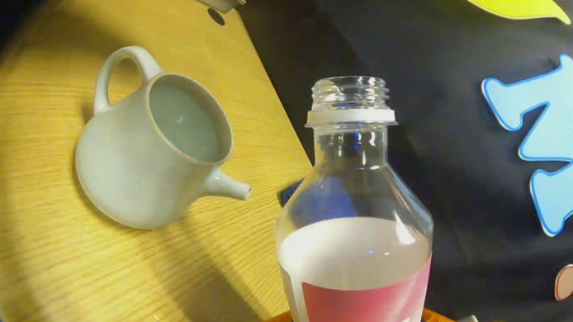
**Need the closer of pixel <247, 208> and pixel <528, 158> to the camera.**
Pixel <247, 208>

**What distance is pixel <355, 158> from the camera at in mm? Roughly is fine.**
Roughly 90 millimetres

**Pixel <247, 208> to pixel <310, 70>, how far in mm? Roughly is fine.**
Roughly 325 millimetres

